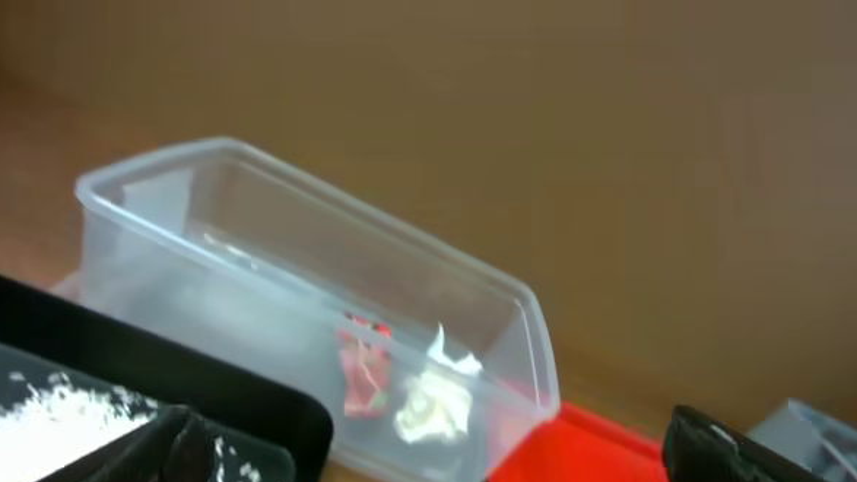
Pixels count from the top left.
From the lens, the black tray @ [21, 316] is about 26 cm away.
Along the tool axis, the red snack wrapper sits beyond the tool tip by 15 cm.
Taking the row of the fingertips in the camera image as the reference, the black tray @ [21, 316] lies above it.
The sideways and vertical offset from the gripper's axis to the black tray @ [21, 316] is 23 cm left and 7 cm down.
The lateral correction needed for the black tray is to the left.
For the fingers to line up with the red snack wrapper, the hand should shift 4 cm left.
